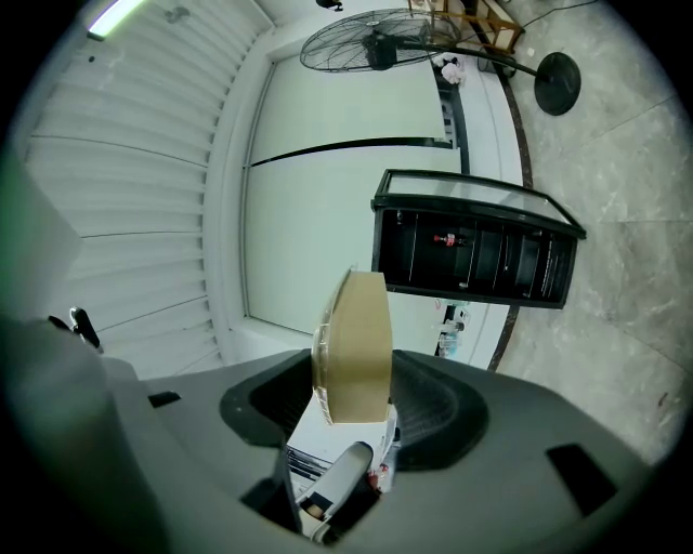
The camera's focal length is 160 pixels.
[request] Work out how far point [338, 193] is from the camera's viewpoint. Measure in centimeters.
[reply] About 128.0 centimeters.
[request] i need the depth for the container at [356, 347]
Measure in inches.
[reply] About 3.8 inches.
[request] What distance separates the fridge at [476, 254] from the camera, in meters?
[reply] About 0.818 meters.
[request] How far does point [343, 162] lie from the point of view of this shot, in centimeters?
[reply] About 122.3 centimeters.
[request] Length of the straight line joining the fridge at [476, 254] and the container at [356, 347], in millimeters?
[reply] About 1048 millimeters.
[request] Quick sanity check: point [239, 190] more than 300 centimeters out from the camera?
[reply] No.
